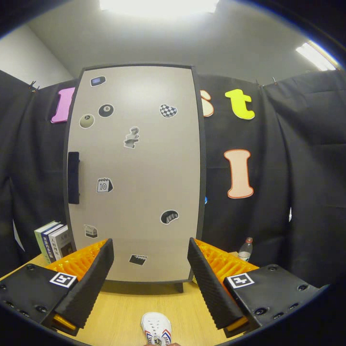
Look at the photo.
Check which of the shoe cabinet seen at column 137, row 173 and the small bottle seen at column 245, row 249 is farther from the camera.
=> The small bottle
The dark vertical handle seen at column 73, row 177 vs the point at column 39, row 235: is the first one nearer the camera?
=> Yes
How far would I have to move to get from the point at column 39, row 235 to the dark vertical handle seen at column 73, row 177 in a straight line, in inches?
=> 13.9 in
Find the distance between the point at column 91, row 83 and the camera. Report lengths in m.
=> 0.370 m
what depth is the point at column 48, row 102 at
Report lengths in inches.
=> 30.1 in
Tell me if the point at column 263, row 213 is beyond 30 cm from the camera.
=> Yes
